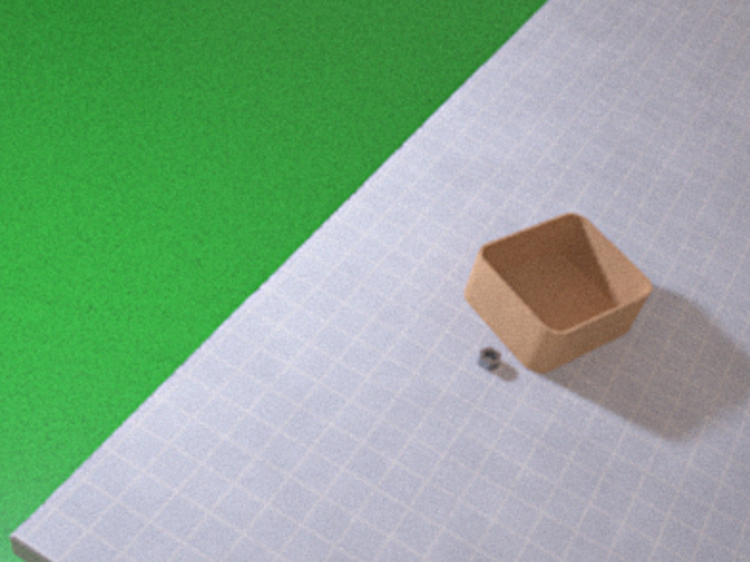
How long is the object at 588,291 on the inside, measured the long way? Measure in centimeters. 13.4
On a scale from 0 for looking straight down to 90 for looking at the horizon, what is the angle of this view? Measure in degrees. 44
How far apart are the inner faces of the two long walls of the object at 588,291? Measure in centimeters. 11.6
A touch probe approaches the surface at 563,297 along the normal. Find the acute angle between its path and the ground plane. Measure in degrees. 90
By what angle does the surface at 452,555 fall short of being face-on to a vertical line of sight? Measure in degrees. 0
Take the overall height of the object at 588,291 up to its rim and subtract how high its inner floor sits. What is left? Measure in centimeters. 5.5
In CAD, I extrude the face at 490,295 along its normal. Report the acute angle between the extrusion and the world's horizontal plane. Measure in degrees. 0
